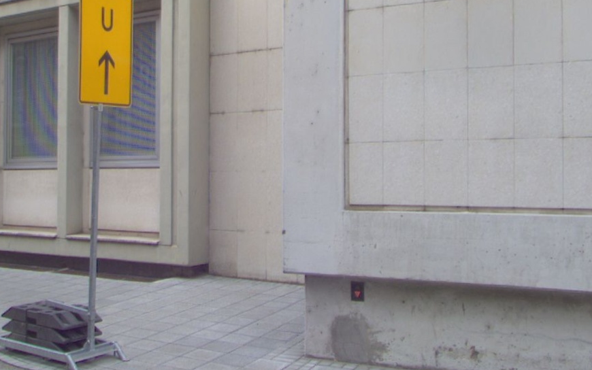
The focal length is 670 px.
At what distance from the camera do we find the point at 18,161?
35.3 feet

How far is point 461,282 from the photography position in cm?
512

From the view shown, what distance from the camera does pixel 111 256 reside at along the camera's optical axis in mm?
9545

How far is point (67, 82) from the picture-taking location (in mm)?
9911

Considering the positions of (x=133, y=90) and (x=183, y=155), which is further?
(x=183, y=155)

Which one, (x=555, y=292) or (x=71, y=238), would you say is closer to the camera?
(x=555, y=292)

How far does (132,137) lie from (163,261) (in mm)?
1941

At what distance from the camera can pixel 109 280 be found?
29.6ft

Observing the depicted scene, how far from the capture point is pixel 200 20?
30.1ft

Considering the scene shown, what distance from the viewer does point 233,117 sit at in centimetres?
932

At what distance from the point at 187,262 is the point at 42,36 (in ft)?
15.1

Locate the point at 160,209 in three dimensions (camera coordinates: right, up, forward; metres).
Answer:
(-1.98, -0.35, 9.56)

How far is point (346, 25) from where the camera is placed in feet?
17.7

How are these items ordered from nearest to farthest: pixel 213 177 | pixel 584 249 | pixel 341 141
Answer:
1. pixel 584 249
2. pixel 341 141
3. pixel 213 177

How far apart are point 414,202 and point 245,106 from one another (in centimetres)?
445

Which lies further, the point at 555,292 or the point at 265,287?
the point at 265,287

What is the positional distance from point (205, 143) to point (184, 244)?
1.40m

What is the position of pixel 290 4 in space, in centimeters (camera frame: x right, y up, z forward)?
(-5, 143, 552)

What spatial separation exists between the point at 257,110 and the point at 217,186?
118 centimetres

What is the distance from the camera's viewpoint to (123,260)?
9.42m

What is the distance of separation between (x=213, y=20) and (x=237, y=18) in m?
0.39

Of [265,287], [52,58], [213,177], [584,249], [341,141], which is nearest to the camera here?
[584,249]

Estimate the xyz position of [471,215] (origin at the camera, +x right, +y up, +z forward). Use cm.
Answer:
(124, -21, 514)
